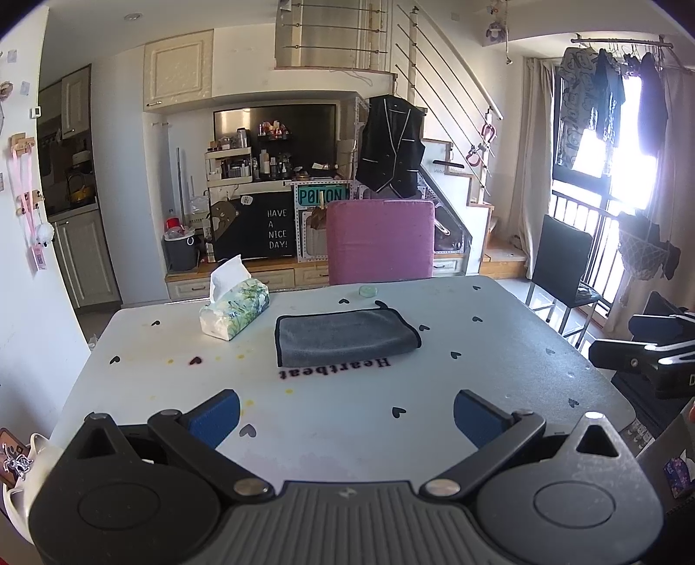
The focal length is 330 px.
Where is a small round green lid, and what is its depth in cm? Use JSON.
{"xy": [368, 290], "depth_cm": 89.6}
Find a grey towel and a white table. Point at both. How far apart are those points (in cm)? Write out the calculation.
Grey towel: pixel (345, 336), depth ~ 70.4 cm
White table: pixel (500, 347), depth ~ 68.5 cm
Offset in the image plane ~ 35.8 cm
Depth offset = 70.4 - 68.5 = 1.9 cm
Distance = sqrt(offset in the image plane**2 + depth offset**2) = sqrt(35.8**2 + 1.9**2) = 35.9 cm
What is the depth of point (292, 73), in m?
1.573
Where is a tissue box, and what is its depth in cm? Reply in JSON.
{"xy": [235, 312], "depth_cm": 68.4}
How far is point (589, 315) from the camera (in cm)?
179.1
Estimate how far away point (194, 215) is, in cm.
233.7
